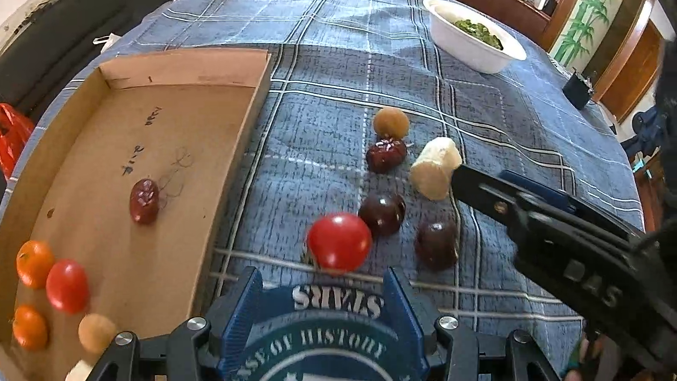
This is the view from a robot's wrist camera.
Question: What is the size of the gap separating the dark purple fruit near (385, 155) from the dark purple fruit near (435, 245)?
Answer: roughly 0.045 metres

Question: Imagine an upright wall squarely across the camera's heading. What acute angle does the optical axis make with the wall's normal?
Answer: roughly 60°

